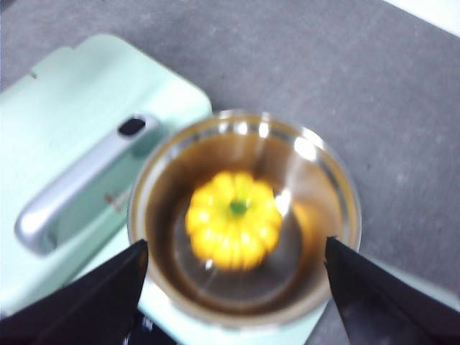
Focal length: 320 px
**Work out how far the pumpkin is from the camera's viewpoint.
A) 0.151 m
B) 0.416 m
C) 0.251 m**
C) 0.251 m

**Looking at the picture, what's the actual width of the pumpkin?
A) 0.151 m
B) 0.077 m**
B) 0.077 m

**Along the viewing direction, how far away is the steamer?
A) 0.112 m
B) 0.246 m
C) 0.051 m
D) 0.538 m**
B) 0.246 m

